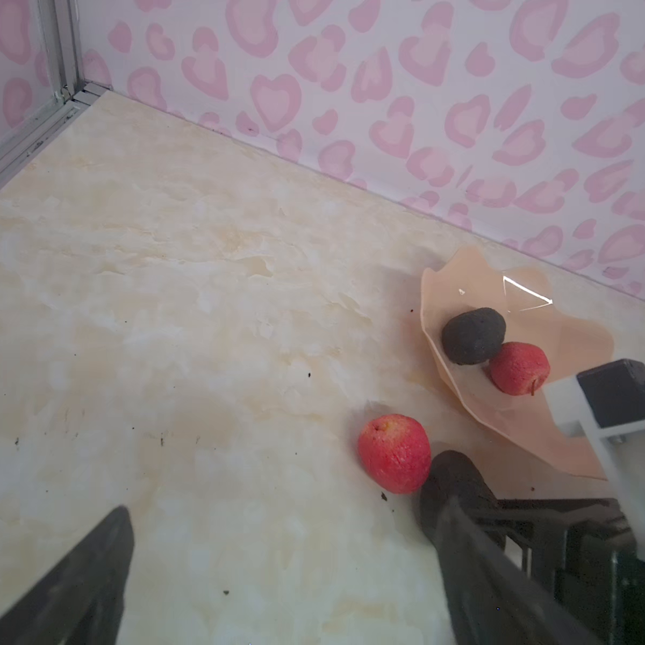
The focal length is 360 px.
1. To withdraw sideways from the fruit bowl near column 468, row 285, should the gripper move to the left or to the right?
left
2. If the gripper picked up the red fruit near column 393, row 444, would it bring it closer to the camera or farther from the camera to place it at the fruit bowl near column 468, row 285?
farther
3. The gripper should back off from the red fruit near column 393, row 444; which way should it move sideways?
left
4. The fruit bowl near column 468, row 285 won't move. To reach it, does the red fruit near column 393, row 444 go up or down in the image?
up
